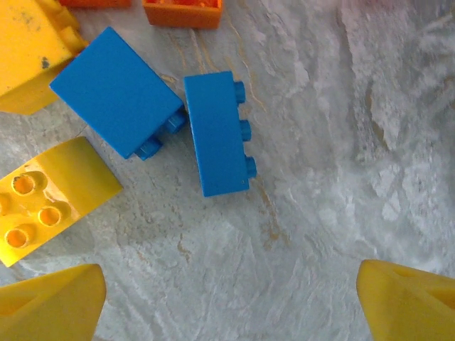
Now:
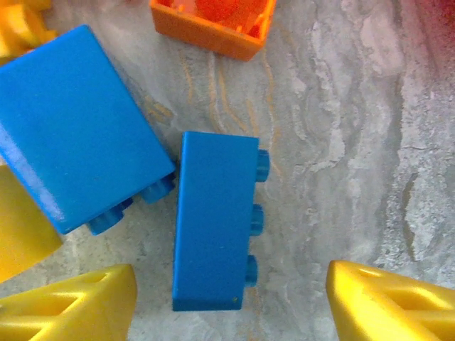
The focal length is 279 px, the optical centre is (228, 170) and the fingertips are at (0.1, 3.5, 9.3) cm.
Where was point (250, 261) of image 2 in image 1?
[249, 159]
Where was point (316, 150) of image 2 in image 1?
[286, 81]
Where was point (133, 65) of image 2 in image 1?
[141, 52]
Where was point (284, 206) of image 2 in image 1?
[272, 129]
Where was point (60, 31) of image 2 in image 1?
[90, 39]
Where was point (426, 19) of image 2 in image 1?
out of view
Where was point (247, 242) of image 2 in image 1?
[241, 144]
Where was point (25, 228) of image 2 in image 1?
[97, 177]
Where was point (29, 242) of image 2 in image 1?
[102, 185]
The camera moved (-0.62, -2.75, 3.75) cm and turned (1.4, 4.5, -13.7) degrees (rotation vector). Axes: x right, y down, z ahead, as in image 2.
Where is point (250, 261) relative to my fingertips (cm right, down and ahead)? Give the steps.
Same point in image 1: (249, 159)
Lens distortion: small
Without the rotation = (249, 159) rotated by (-1.4, -4.5, 13.7) degrees = (228, 168)
Parallax in y = 168 − 261 = -93 px
Pixels from centre = 168 − 170 = -2 px
Depth = (focal length × move down − pixels from centre × move ahead) / parallax = (279 × (-2.75) − (-2) × 3.75) / (-93) = (-767.25 − (-7.5)) / (-93) = -759.75 / (-93) = 8.2 cm
Right of the camera = (x − centre x) × depth / focal length = (250 − 228) × 8.2 / 279 = 0.6 cm
Down from the camera = (y − centre y) × depth / focal length = (261 − 170) × 8.2 / 279 = 2.7 cm
Offset = (right, down, depth) − fingertips = (0.6, 2.7, 8.2) − (0.1, 3.5, 9.3) = (0.5, -0.8, -1.1) cm
If I closed now, would that point be between the fingertips? maybe
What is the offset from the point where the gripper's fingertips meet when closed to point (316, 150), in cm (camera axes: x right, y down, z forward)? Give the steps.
Same point in image 1: (286, 81)
Lens distortion: small
Without the rotation = (286, 81) rotated by (-1.4, -4.5, 13.7) degrees = (281, 103)
Parallax in y = 103 − 150 = -47 px
Pixels from centre = 103 − 170 = -67 px
Depth = (focal length × move down − pixels from centre × move ahead) / parallax = (279 × (-2.75) − (-67) × 3.75) / (-47) = (-767.25 − (-251.25)) / (-47) = -516 / (-47) = 11.0 cm
Right of the camera = (x − centre x) × depth / focal length = (316 − 228) × 11.0 / 279 = 3.5 cm
Down from the camera = (y − centre y) × depth / focal length = (150 − 170) × 11.0 / 279 = -0.8 cm
Offset = (right, down, depth) − fingertips = (3.5, -0.8, 11.0) − (0.1, 3.5, 9.3) = (3.4, -4.3, 1.7) cm
If I closed now, would that point be between the fingertips? no
